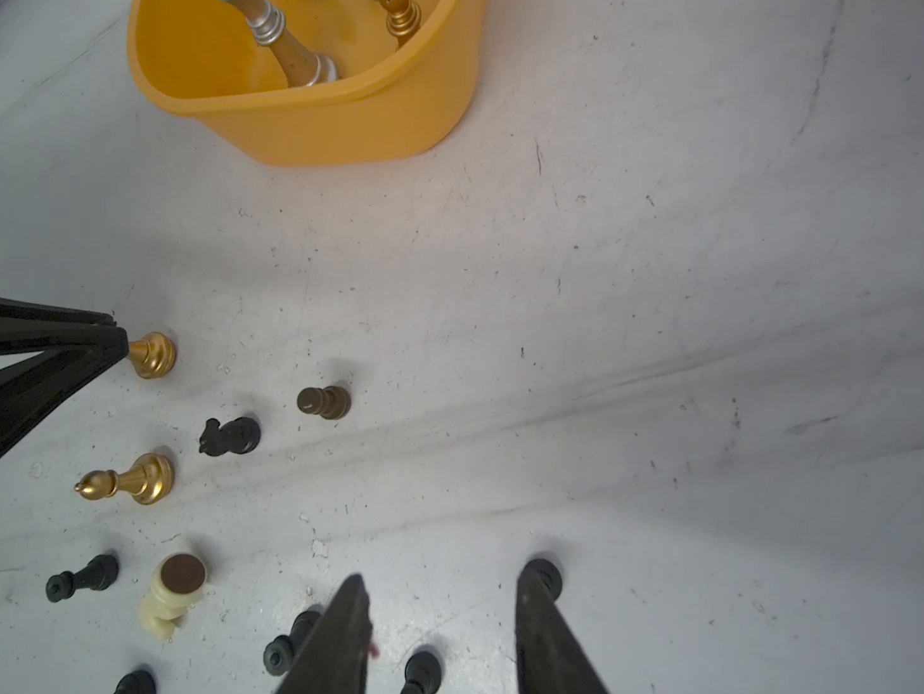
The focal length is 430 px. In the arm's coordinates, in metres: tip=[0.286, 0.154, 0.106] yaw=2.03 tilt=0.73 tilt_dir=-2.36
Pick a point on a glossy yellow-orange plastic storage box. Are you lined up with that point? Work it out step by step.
Glossy yellow-orange plastic storage box: pixel (398, 99)
Spot straight below the gripper: (499, 532)
Error right in the image ~ -0.028 m
Error up in the image ~ 0.159 m
Image right, in the arm's axes = (cos(yaw), sin(yaw)) = (cos(2.03), sin(2.03)) = (-0.443, 0.896)
Image up, in the arm's axes = (-sin(yaw), cos(yaw)) = (-0.896, -0.443)
Move = error right * image right + error up * image up = -0.028 * (-0.443, 0.896) + 0.159 * (-0.896, -0.443) = (-0.130, -0.096) m
Goal = tip + move = (0.286, 0.154) + (-0.130, -0.096) = (0.156, 0.058) m
Distance to move = sqrt((-0.130)**2 + (-0.096)**2) = 0.162 m
Lined up (within 0.02 m)? 0.162 >= 0.02, so no
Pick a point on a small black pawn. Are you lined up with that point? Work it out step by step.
Small black pawn: pixel (97, 575)
Spot straight below the gripper: (499, 532)
Error right in the image ~ -0.212 m
Error up in the image ~ -0.030 m
Image right, in the arm's axes = (cos(yaw), sin(yaw)) = (cos(2.03), sin(2.03)) = (-0.443, 0.896)
Image up, in the arm's axes = (-sin(yaw), cos(yaw)) = (-0.896, -0.443)
Move = error right * image right + error up * image up = -0.212 * (-0.443, 0.896) + (-0.030) * (-0.896, -0.443) = (0.121, -0.177) m
Goal = tip + move = (0.286, 0.154) + (0.121, -0.177) = (0.407, -0.023) m
Distance to move = sqrt(0.121**2 + (-0.177)**2) = 0.214 m
Lined up (within 0.02 m)? 0.214 >= 0.02, so no
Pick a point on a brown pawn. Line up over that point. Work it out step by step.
Brown pawn: pixel (326, 401)
Spot straight below the gripper: (499, 532)
Error right in the image ~ -0.073 m
Error up in the image ~ 0.051 m
Image right, in the arm's axes = (cos(yaw), sin(yaw)) = (cos(2.03), sin(2.03)) = (-0.443, 0.896)
Image up, in the arm's axes = (-sin(yaw), cos(yaw)) = (-0.896, -0.443)
Move = error right * image right + error up * image up = -0.073 * (-0.443, 0.896) + 0.051 * (-0.896, -0.443) = (-0.013, -0.088) m
Goal = tip + move = (0.286, 0.154) + (-0.013, -0.088) = (0.273, 0.066) m
Distance to move = sqrt((-0.013)**2 + (-0.088)**2) = 0.089 m
Lined up already (within 0.02 m)? 0.089 >= 0.02, so no
